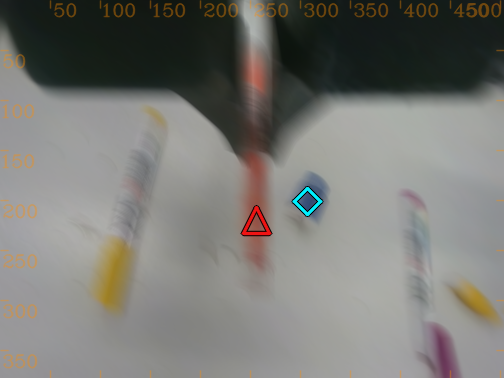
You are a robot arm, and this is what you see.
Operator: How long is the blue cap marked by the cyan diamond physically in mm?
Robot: 43 millimetres
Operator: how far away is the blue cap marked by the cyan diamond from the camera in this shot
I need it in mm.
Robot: 237 millimetres
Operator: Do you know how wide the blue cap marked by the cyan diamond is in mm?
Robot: 15 millimetres
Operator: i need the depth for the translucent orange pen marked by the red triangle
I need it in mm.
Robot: 109 millimetres
